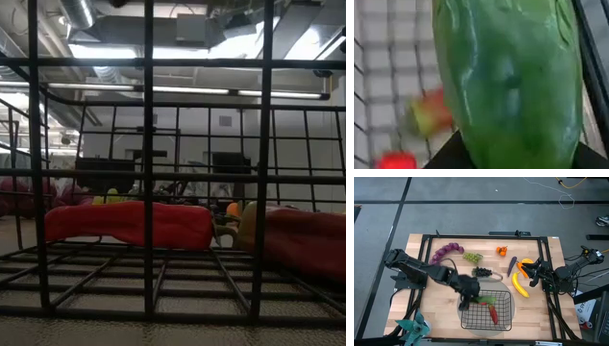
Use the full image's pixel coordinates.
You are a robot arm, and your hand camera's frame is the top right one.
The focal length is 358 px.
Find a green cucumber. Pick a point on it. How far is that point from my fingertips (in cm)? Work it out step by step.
Where the fingertips would meet: at (523, 151), depth ≈ 11.0 cm
Green cucumber: at (509, 74), depth ≈ 7.9 cm
Forward = object depth - fingertip depth = 7.9 - 11.0 = -3.1 cm
Right of the fingertips ≈ -0.6 cm
Down from the fingertips ≈ -2.2 cm
Total distance = sqrt(forward^2 + right^2 + down^2) = sqrt((-3.1)^2 + (-0.6)^2 + (-2.2)^2) = 3.8 cm
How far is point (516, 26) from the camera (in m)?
0.079
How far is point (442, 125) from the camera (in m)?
0.290
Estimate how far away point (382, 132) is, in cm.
30.1
